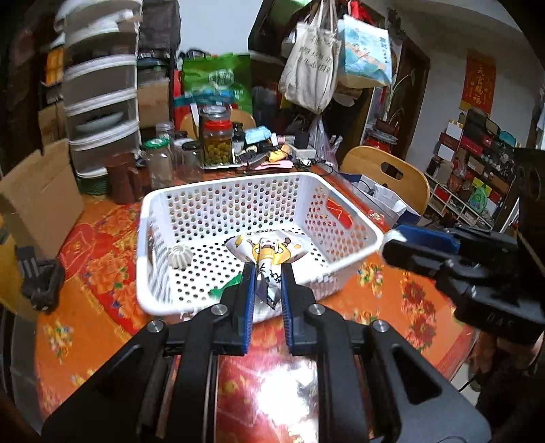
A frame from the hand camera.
| camera-to-spot at <382, 161> distance | 750 mm |
| real distance the spot at <206, 251> to the spot at <382, 161> | 755 mm |
| farther one between the spot at <206, 251> and the spot at <404, 146> | the spot at <404, 146> |
| Euclidean distance the spot at <108, 133> to the spot at <240, 43> | 1149 mm |
| depth of the spot at <375, 165> | 767 mm |
| sensor-to-spot at <107, 265> distance | 302 mm |
